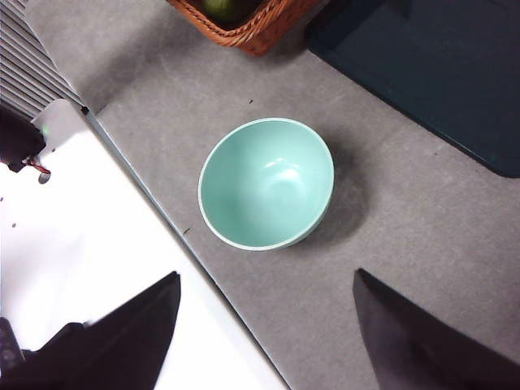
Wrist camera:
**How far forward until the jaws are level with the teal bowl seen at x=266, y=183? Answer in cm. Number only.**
23.6

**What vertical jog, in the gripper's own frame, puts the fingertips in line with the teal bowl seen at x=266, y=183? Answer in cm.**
4.9 down

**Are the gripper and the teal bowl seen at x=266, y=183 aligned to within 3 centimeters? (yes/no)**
no

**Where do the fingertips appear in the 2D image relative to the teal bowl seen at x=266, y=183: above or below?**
below

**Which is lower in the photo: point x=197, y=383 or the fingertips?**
point x=197, y=383

